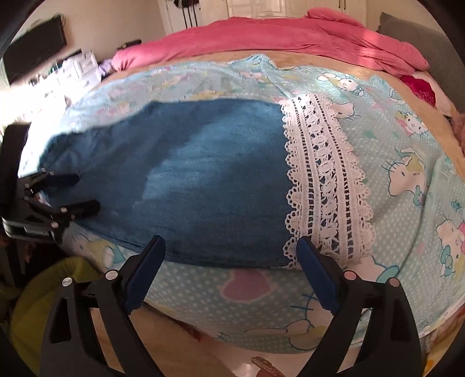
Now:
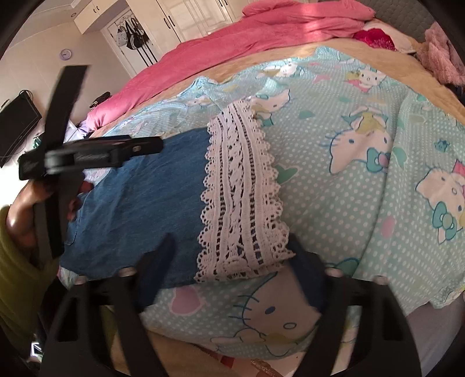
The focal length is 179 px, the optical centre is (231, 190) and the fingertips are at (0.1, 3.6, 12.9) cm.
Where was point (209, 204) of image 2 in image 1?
[297, 186]
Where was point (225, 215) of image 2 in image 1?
[316, 205]
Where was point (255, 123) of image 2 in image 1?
[337, 123]
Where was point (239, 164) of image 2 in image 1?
[330, 156]
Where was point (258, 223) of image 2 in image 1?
[354, 221]
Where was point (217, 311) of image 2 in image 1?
[286, 299]
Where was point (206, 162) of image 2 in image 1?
[285, 139]
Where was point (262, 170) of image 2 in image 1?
[351, 169]
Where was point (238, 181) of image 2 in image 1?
[330, 173]
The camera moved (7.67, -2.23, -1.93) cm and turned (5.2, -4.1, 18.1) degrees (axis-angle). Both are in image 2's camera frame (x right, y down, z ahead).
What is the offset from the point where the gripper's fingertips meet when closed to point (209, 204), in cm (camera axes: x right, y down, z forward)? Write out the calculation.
Same point in image 1: (297, 186)
Lens distortion: small
With the camera's turn undone = (297, 186) rotated by (-5.2, 4.1, -18.1) degrees = (309, 179)
Parallax in x = 309 − 209 = 100 px
Pixels from centre = 309 − 231 = 78 px
Depth = (focal length × move right − pixels from centre × move ahead) / parallax = (179 × 7.67 − 78 × (-1.93)) / 100 = (1372.93 − (-150.54)) / 100 = 1523.47 / 100 = 15.2 cm
Right of the camera = (x − centre x) × depth / focal length = (209 − 231) × 15.2 / 179 = -1.9 cm
Down from the camera = (y − centre y) × depth / focal length = (204 − 190) × 15.2 / 179 = 1.2 cm
From the fingertips = (right, down, depth) − fingertips = (-1.9, 1.2, 15.2) − (0.1, 3.6, 12.9) = (-2.0, -2.4, 2.3) cm
If I closed now, would that point be between the fingertips? no
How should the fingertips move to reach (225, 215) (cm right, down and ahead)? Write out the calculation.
Same point in image 1: (316, 205)
Lens distortion: small
With the camera's turn undone = (316, 205) rotated by (-5.2, 4.1, -18.1) degrees = (336, 192)
Parallax in x = 336 − 225 = 111 px
Pixels from centre = 336 − 231 = 105 px
Depth = (focal length × move right − pixels from centre × move ahead) / parallax = (179 × 7.67 − 105 × (-1.93)) / 111 = (1372.93 − (-202.65)) / 111 = 1575.58 / 111 = 14.2 cm
Right of the camera = (x − centre x) × depth / focal length = (225 − 231) × 14.2 / 179 = -0.5 cm
Down from the camera = (y − centre y) × depth / focal length = (215 − 190) × 14.2 / 179 = 2.0 cm
From the fingertips = (right, down, depth) − fingertips = (-0.5, 2.0, 14.2) − (0.1, 3.6, 12.9) = (-0.6, -1.6, 1.3) cm
If I closed now, would that point be between the fingertips? no
